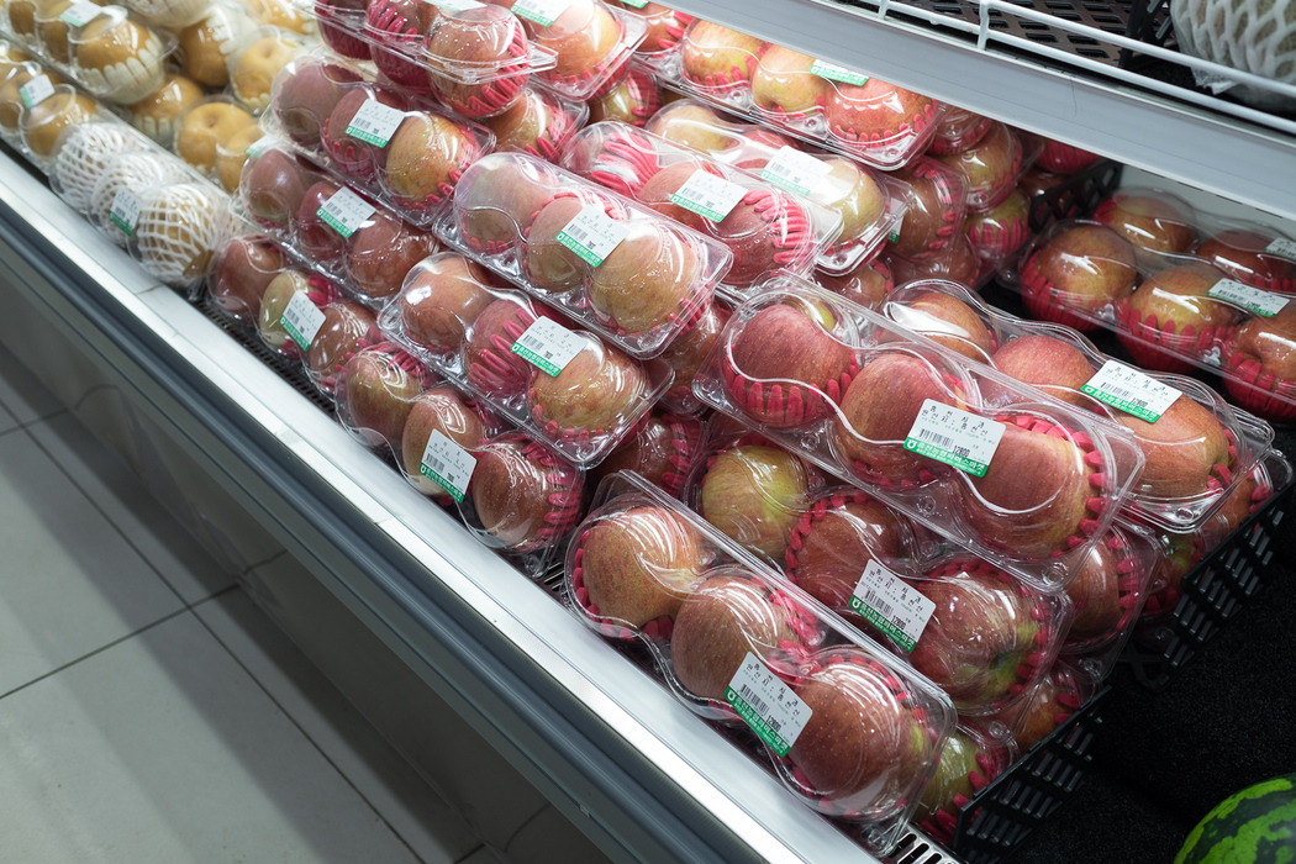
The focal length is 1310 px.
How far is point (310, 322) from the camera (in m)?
1.08
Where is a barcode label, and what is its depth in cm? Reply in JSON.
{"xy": [1131, 391], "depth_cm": 81.8}
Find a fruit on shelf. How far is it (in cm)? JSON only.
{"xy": [1036, 490], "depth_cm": 73.0}
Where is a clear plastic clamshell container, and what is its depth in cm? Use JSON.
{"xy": [923, 427], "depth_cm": 76.0}
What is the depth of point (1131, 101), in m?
0.62
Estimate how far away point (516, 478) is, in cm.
90.5
